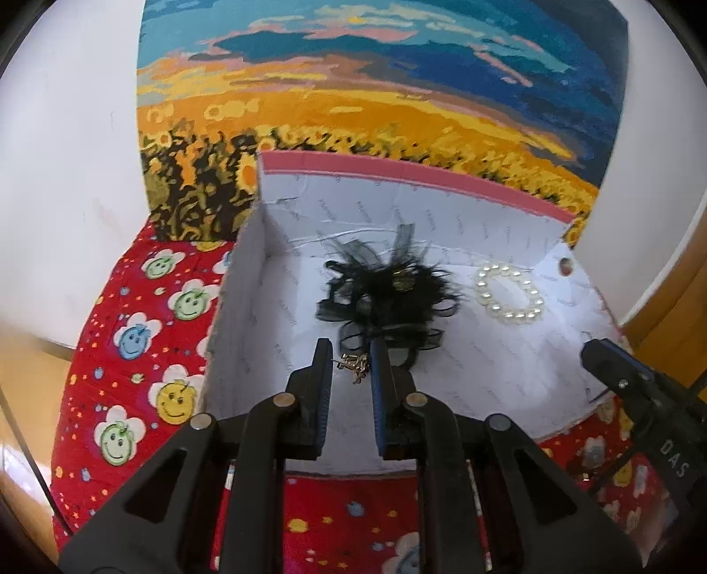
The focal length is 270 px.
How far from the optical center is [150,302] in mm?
164

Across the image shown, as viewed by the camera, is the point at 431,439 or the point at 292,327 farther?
the point at 292,327

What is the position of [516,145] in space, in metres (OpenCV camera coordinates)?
(0.150, -0.122, 0.186)

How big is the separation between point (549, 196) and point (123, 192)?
0.477 metres

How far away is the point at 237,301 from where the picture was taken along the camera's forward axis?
141 millimetres

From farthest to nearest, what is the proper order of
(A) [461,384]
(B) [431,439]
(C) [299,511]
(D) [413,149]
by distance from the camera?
(D) [413,149]
(A) [461,384]
(C) [299,511]
(B) [431,439]

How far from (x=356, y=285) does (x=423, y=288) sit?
0.133 ft

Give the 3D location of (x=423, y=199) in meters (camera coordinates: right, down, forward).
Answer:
(0.053, -0.058, 0.182)

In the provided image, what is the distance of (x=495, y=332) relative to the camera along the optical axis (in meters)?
0.186

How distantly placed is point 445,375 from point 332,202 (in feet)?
0.451

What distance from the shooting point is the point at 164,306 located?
6.48 inches

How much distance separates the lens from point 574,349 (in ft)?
0.593

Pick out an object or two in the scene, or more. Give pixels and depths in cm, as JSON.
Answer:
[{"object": "small gold earring", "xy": [354, 365], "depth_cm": 14.7}, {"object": "black feathered hairpiece", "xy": [386, 293], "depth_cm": 15.1}]

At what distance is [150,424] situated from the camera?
0.107 metres

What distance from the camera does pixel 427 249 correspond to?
222mm

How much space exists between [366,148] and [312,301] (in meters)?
0.120

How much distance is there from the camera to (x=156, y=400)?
0.118 m

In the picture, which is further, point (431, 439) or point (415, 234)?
point (415, 234)
